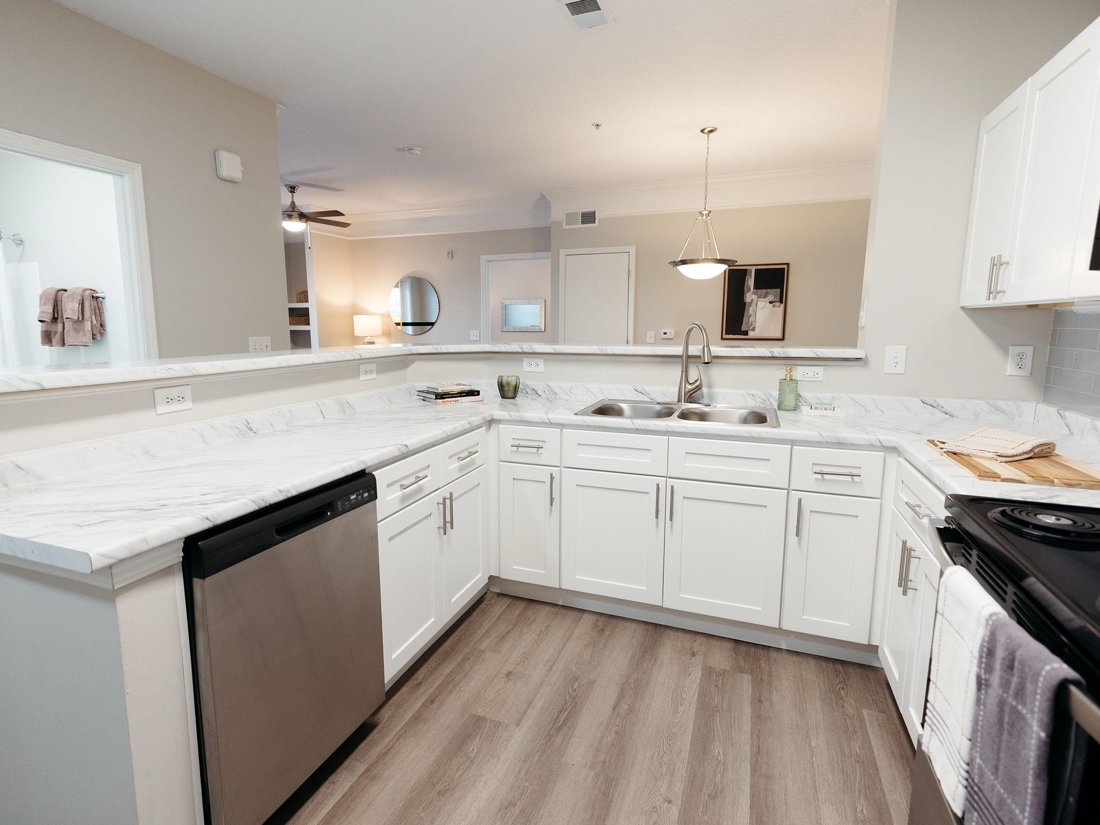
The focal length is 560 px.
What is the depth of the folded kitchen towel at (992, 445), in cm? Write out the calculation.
Edges: (929, 440), (1055, 448)
True size ≈ 35.7 cm
Apparent size = √((1055 - 929)² + (448 - 440)²) = 126 px
Distance = focal length · true size / apparent size = 560 · 35.7 / 126 = 158.7 cm
